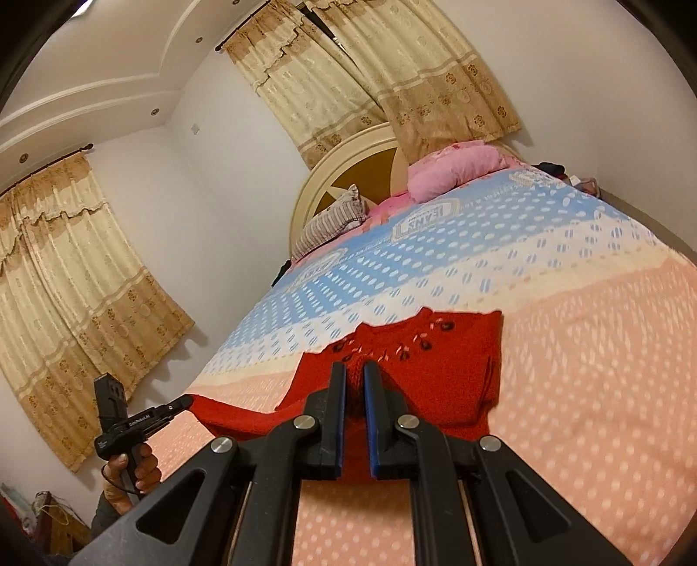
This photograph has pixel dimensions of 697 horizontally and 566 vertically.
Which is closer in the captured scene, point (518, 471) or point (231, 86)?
point (518, 471)

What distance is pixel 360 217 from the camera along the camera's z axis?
65.19 inches

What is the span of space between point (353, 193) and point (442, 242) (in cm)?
124.4

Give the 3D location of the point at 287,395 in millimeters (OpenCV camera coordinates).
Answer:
(-130, 197, 516)

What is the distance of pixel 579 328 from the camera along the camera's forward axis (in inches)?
10.15

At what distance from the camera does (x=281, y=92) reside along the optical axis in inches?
59.70

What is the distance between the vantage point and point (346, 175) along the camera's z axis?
1782 mm

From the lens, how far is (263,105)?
164.5 cm

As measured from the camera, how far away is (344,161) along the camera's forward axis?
1729 mm

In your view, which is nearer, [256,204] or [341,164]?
[341,164]

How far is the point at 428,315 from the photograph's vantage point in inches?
19.41

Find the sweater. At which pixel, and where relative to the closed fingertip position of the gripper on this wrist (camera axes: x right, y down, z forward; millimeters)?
(458, 361), offset (151, 51, 225)

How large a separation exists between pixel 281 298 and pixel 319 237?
67.6 cm

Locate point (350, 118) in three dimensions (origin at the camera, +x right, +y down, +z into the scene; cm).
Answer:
(-0.4, -127.1, 156.5)

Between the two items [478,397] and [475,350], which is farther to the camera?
[475,350]

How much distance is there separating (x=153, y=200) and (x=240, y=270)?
1.114 meters

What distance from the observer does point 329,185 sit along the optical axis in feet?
6.117

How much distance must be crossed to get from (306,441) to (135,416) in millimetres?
330
